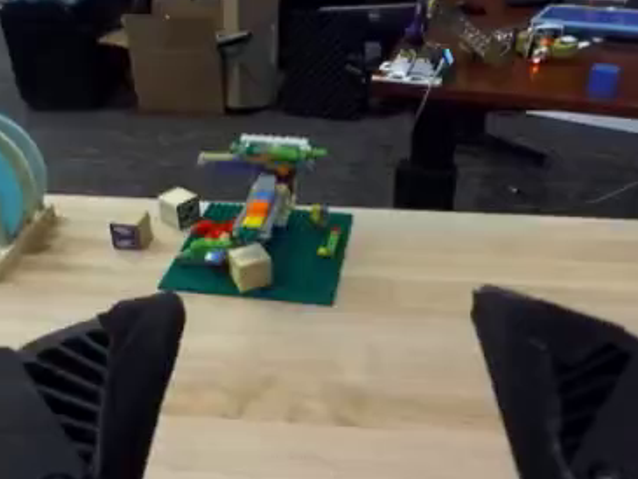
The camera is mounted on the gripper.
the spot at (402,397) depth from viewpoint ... 19 inches.
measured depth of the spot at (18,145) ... 24 inches.
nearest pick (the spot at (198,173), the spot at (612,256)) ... The spot at (612,256).
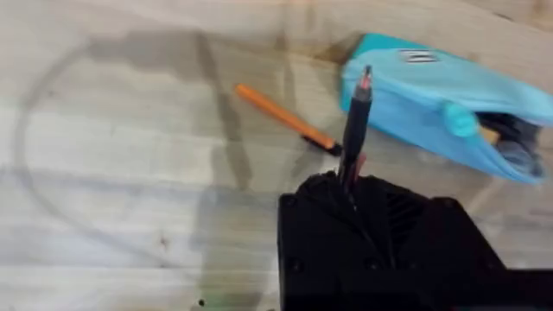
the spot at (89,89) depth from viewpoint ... 10 inches.
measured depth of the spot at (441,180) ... 15 inches.
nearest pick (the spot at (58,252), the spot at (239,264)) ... The spot at (58,252).
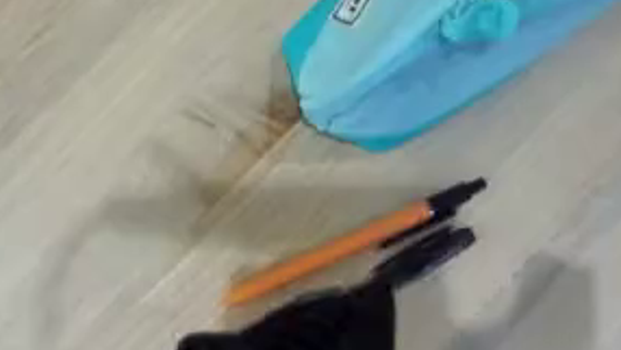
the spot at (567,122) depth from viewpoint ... 17 inches.
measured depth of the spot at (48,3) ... 16 inches.
